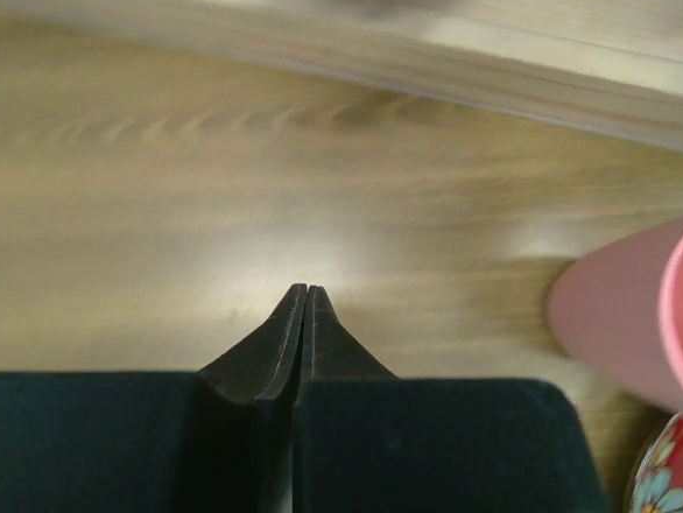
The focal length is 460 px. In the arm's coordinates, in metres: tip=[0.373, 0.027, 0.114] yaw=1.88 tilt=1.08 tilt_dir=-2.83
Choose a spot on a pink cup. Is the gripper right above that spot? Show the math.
Pink cup: at (622, 306)
Going straight down, the gripper lands at: (315, 310)
Offset right in the image ≈ 0.113 m
Offset up in the image ≈ -0.002 m
Image right, in the arm's axes = (cos(yaw), sin(yaw)) = (cos(1.88), sin(1.88)) = (-0.304, 0.953)
Image up, in the arm's axes = (-sin(yaw), cos(yaw)) = (-0.953, -0.304)
Move = offset right · image right + offset up · image up = 0.113 · (-0.304, 0.953) + (-0.002) · (-0.953, -0.304) = (-0.032, 0.108) m
New position = tip + move = (0.373, 0.027) + (-0.032, 0.108) = (0.341, 0.135) m
Distance to move = √((-0.032)² + 0.108²) = 0.113 m
Lined up (within 0.02 m)? 0.113 ≥ 0.02, so no
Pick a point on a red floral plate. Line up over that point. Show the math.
Red floral plate: at (664, 484)
Going straight down, the gripper lands at: (315, 310)
Offset right in the image ≈ 0.164 m
Offset up in the image ≈ -0.081 m
Image right, in the arm's axes = (cos(yaw), sin(yaw)) = (cos(1.88), sin(1.88)) = (-0.304, 0.953)
Image up, in the arm's axes = (-sin(yaw), cos(yaw)) = (-0.953, -0.304)
Move = offset right · image right + offset up · image up = 0.164 · (-0.304, 0.953) + (-0.081) · (-0.953, -0.304) = (0.027, 0.181) m
New position = tip + move = (0.373, 0.027) + (0.027, 0.181) = (0.400, 0.208) m
Distance to move = √(0.027² + 0.181²) = 0.183 m
Already lined up (within 0.02 m)? 0.183 ≥ 0.02, so no
